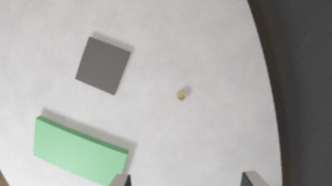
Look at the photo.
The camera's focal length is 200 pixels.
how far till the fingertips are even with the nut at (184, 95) Close to 28.9 cm.
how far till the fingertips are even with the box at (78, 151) Close to 28.0 cm.
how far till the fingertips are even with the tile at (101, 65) Close to 28.4 cm.
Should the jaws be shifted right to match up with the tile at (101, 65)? No.
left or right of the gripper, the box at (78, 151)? Left.
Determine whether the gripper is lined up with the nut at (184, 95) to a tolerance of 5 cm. Yes.
